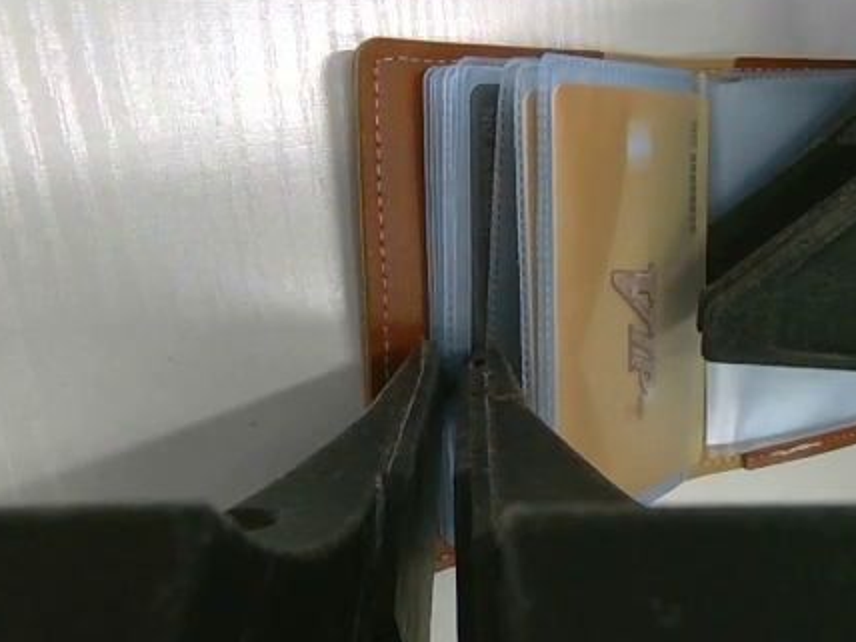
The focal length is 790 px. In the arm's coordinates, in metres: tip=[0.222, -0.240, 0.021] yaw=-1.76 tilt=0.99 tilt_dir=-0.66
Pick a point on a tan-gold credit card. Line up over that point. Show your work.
Tan-gold credit card: pixel (629, 149)
Spot straight below the gripper: (446, 365)
Gap right in the image ≈ 0.039 m
Gap up in the image ≈ 0.044 m
Image right, in the arm's axes = (cos(yaw), sin(yaw)) = (cos(-1.76), sin(-1.76)) = (-0.188, -0.982)
Image up, in the arm's axes = (-sin(yaw), cos(yaw)) = (0.982, -0.188)
Move = gap right * image right + gap up * image up = 0.039 * (-0.188, -0.982) + 0.044 * (0.982, -0.188) = (0.036, -0.047) m
Target = tip + move = (0.222, -0.240) + (0.036, -0.047) = (0.258, -0.287) m
Distance to move = sqrt(0.036^2 + (-0.047)^2) = 0.059 m
Already lined up (within 0.02 m)? 0.059 >= 0.02, so no
